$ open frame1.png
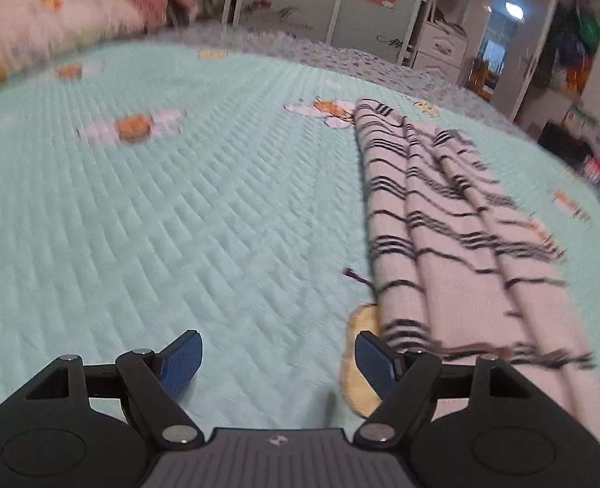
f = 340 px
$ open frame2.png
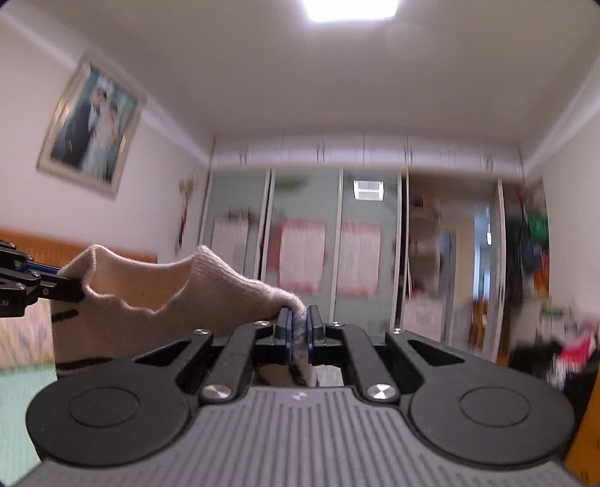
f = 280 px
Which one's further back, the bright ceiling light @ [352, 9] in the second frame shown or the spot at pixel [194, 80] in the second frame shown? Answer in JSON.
{"answer": "spot at pixel [194, 80] in the second frame shown"}
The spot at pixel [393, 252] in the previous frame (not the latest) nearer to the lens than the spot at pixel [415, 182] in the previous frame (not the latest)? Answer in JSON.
{"answer": true}
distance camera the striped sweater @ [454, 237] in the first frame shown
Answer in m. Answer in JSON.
{"answer_m": 0.267}
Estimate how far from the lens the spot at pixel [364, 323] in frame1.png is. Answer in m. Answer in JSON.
{"answer_m": 0.209}
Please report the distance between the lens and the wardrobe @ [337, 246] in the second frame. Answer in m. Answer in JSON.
{"answer_m": 2.531}
